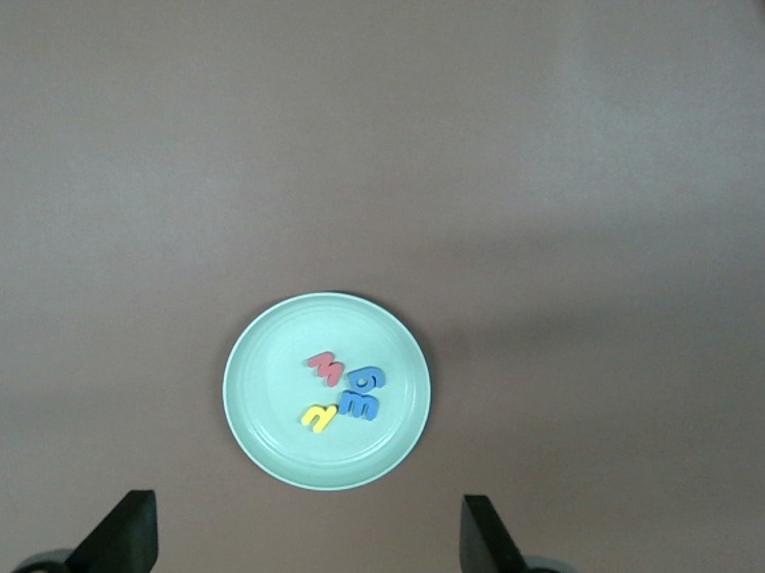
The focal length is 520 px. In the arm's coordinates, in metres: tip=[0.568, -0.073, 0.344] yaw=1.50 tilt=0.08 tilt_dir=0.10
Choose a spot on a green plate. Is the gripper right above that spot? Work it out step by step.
Green plate: pixel (272, 387)
Spot straight below the gripper: (327, 331)
Gap right in the picture ~ -0.056 m
Gap up in the picture ~ -0.056 m
Picture right, in the arm's axes = (cos(yaw), sin(yaw)) = (cos(1.50), sin(1.50)) = (0.071, 0.997)
Picture up, in the arm's axes = (-sin(yaw), cos(yaw)) = (-0.997, 0.071)
Move = gap right * picture right + gap up * picture up = -0.056 * (0.071, 0.997) + (-0.056) * (-0.997, 0.071) = (0.052, -0.060) m
Target = tip + move = (0.568, -0.073) + (0.052, -0.060) = (0.620, -0.133) m
Distance to move = sqrt(0.052**2 + (-0.060)**2) = 0.079 m
Lined up (within 0.02 m)? 0.079 >= 0.02, so no
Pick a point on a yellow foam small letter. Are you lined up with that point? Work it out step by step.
Yellow foam small letter: pixel (321, 413)
Spot straight below the gripper: (327, 331)
Gap right in the picture ~ -0.008 m
Gap up in the picture ~ -0.084 m
Picture right, in the arm's axes = (cos(yaw), sin(yaw)) = (cos(1.50), sin(1.50)) = (0.071, 0.997)
Picture up, in the arm's axes = (-sin(yaw), cos(yaw)) = (-0.997, 0.071)
Move = gap right * picture right + gap up * picture up = -0.008 * (0.071, 0.997) + (-0.084) * (-0.997, 0.071) = (0.083, -0.014) m
Target = tip + move = (0.568, -0.073) + (0.083, -0.014) = (0.651, -0.087) m
Distance to move = sqrt(0.083**2 + (-0.014)**2) = 0.084 m
Lined up (within 0.02 m)? 0.084 >= 0.02, so no
